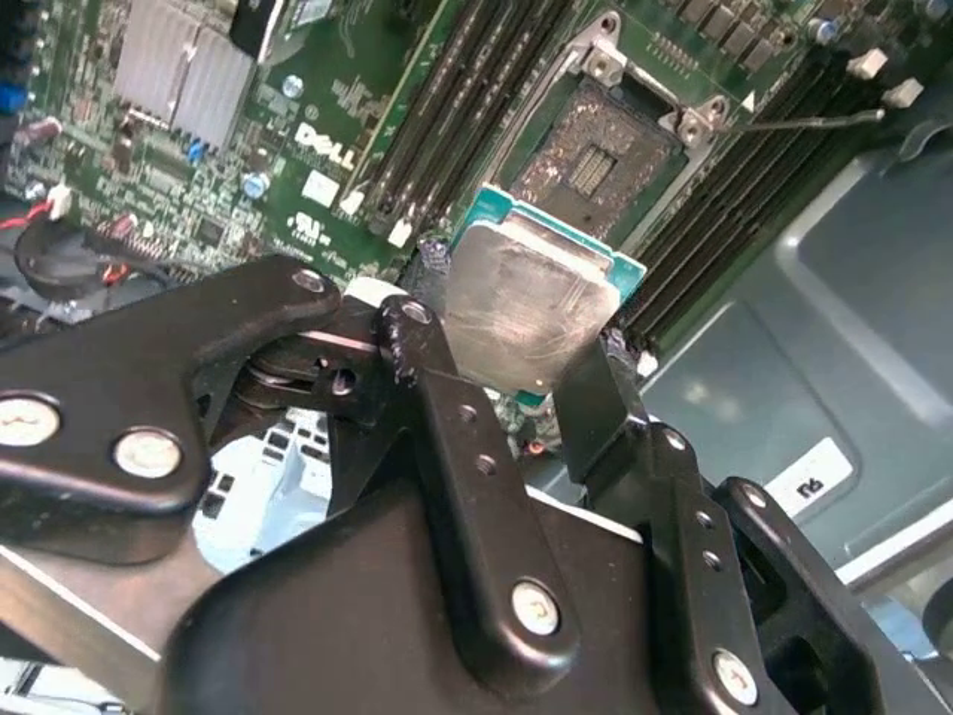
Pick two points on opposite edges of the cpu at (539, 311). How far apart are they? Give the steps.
Real size ~ 4.1 cm
Edge pixels: (448, 263), (591, 339)
Size in the image = sqrt((591 - 448)**2 + (339 - 263)**2) = 162 px
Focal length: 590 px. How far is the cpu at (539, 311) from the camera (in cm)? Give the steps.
Depth = focal length * real size / size in the image = 590 * 4.1 / 162 = 14.9 cm
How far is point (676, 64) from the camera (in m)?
0.227
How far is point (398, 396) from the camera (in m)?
0.095
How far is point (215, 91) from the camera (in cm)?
22.5
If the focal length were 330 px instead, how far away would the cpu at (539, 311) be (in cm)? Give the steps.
Depth = focal length * real size / size in the image = 330 * 4.1 / 162 = 8.4 cm
